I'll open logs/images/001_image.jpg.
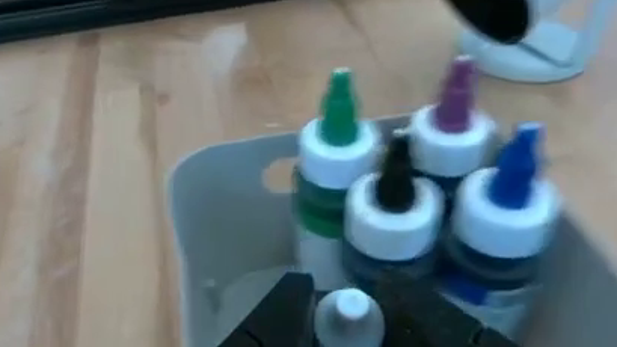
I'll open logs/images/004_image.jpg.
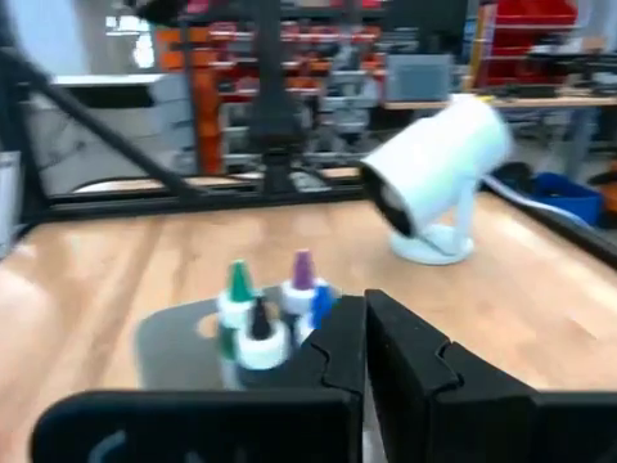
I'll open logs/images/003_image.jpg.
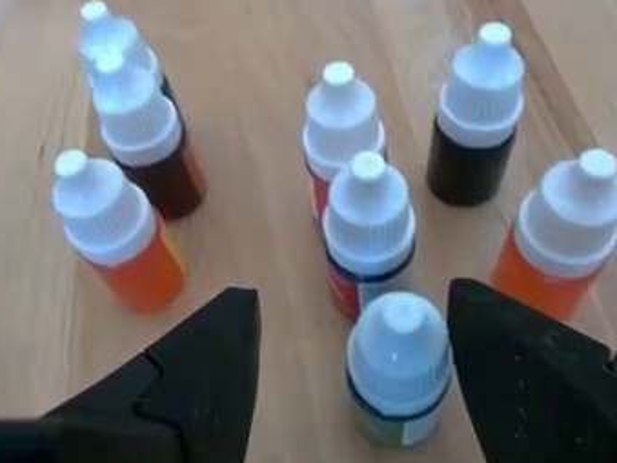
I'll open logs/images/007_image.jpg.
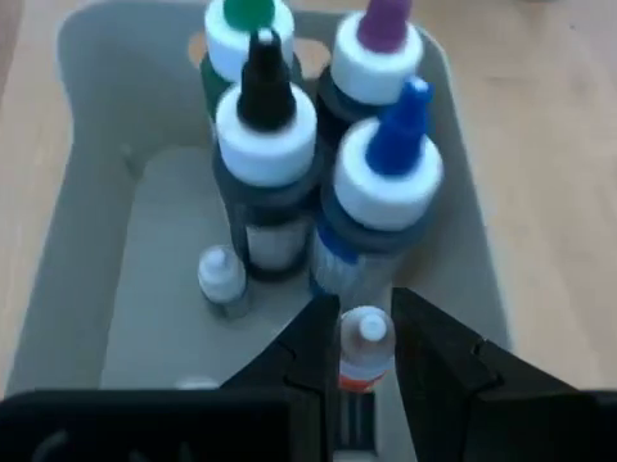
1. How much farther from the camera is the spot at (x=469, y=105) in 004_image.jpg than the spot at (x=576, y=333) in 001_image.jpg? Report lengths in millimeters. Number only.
286
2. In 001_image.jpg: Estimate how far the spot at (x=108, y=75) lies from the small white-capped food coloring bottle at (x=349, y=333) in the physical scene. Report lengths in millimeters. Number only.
386
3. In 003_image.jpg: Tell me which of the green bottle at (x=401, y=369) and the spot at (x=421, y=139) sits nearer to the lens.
green bottle at (x=401, y=369)
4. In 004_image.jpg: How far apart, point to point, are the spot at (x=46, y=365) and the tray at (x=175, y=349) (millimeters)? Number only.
153
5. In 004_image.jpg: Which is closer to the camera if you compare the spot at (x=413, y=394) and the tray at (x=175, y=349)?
spot at (x=413, y=394)
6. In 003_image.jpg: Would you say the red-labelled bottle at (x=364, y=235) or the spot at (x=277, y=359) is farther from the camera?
spot at (x=277, y=359)
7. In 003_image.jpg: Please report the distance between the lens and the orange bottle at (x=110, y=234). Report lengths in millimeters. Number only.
116
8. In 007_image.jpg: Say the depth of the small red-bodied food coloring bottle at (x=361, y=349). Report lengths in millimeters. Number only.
99
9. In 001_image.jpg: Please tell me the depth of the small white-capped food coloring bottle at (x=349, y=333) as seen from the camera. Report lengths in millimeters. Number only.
90
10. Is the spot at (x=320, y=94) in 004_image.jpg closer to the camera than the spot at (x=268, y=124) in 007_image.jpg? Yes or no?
no
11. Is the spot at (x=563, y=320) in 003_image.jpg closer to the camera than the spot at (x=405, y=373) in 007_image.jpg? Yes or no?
no
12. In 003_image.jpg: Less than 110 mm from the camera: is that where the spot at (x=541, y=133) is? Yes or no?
no
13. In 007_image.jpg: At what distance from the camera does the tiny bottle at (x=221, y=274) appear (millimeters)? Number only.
154
